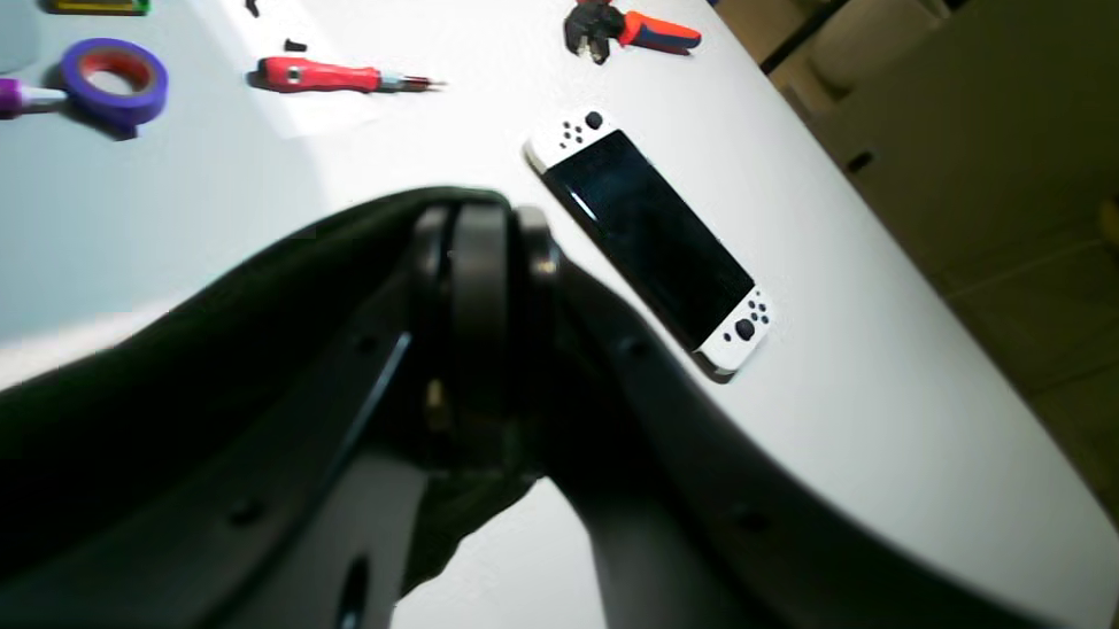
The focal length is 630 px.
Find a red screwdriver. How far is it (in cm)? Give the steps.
Pixel: (329, 77)
Opposite edges: (249, 74), (417, 76)
Size in pixels = sqrt((417 - 249)**2 + (76 - 74)**2) = 168 px
True size ~ 11.5 cm
Distance from the camera = focal length * true size / size in pixels = 630 * 11.5 / 168 = 43.1 cm
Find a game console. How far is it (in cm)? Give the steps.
Pixel: (649, 238)
Opposite edges: (556, 124), (751, 351)
Size in pixels = sqrt((751 - 556)**2 + (351 - 124)**2) = 299 px
True size ~ 23.3 cm
Distance from the camera = focal length * true size / size in pixels = 630 * 23.3 / 299 = 49.1 cm
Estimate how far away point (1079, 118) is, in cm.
145.9
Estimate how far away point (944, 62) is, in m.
1.686
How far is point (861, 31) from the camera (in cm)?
232.8
